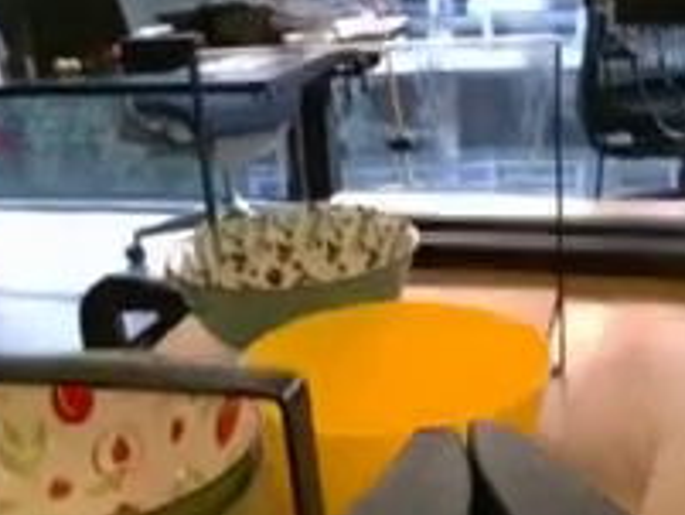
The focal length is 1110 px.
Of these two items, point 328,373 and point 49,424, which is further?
point 328,373

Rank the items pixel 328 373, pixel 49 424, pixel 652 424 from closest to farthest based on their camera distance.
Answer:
pixel 49 424, pixel 328 373, pixel 652 424

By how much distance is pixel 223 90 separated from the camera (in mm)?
2004

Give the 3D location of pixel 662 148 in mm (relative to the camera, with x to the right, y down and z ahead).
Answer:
(760, -258, 2625)

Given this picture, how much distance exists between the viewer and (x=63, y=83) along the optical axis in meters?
2.136

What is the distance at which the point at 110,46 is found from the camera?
2.383 m

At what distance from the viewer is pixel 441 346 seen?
45.0cm

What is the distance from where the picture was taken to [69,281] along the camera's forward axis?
330.2cm

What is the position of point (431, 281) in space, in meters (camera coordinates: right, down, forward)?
(0.060, 0.017, 0.753)

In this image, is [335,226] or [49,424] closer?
[49,424]

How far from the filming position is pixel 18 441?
0.376m

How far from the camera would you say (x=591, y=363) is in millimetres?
619

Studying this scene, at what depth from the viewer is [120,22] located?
2.398 metres

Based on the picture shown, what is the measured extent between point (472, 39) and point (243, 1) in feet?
3.407

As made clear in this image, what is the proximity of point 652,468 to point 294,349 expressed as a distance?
7.07 inches

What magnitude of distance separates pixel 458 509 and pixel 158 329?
24.24 inches

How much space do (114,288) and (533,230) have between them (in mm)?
297

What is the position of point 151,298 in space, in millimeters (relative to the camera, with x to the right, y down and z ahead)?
(-119, 26, 688)

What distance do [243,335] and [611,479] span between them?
0.589ft

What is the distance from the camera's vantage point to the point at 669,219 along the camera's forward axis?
78.3 cm

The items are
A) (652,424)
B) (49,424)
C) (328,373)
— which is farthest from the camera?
(652,424)

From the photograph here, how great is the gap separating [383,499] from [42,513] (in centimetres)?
30.6
